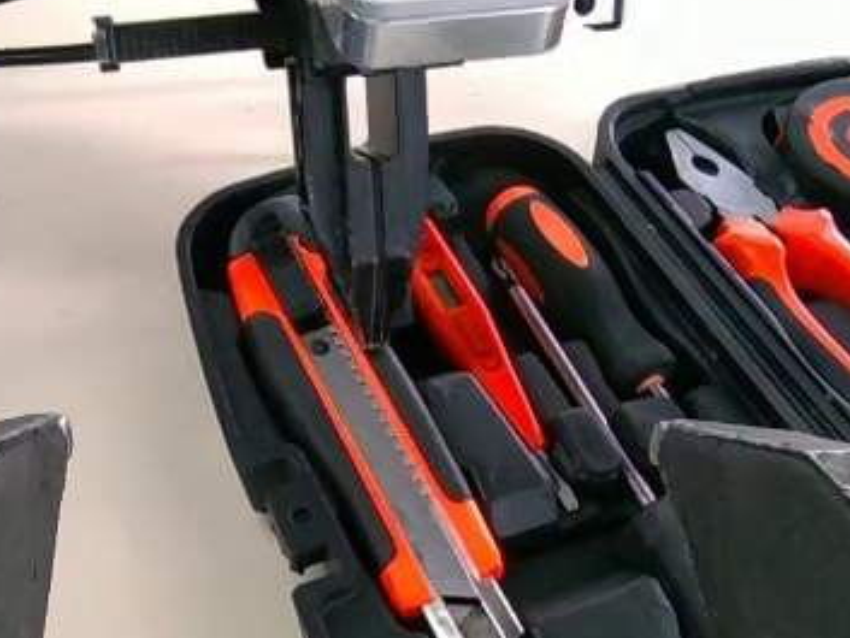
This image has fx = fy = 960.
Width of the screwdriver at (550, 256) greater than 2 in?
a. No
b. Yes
a

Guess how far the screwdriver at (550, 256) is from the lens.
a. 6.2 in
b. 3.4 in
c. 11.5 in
c

